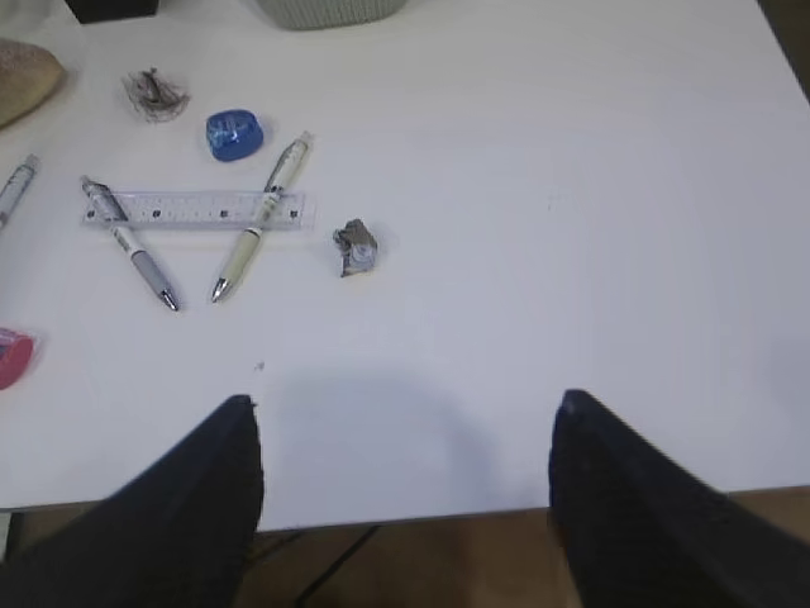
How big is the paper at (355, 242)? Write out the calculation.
Real size ≈ 3.4 cm
Edge pixels: (350, 221), (362, 271)
Apparent size = √((362 − 350)² + (271 − 221)²) = 51 px
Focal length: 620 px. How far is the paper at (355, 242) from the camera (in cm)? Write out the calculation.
Depth = focal length × real size ÷ apparent size = 620 × 3.4 ÷ 51 = 41.3 cm
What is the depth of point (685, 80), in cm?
45.8
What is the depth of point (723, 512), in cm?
7.7
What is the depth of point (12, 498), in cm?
37.2
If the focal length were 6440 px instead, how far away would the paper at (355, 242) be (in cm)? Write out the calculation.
Depth = focal length × real size ÷ apparent size = 6440 × 3.4 ÷ 51 = 429.3 cm
